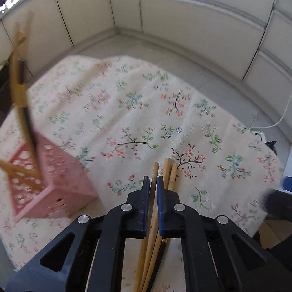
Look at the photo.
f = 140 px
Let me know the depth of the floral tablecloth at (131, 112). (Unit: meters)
That's 0.229 metres.
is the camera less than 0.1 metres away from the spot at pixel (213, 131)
no
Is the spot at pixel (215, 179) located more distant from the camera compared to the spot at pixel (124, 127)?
no
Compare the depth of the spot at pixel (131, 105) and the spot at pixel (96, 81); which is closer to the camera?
The spot at pixel (131, 105), I think.
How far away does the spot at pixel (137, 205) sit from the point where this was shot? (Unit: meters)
Roughly 0.084 metres from the viewpoint.
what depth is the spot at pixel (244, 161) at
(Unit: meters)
That's 0.177 metres.
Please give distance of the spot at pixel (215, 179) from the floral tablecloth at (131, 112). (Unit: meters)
roughly 0.169 metres
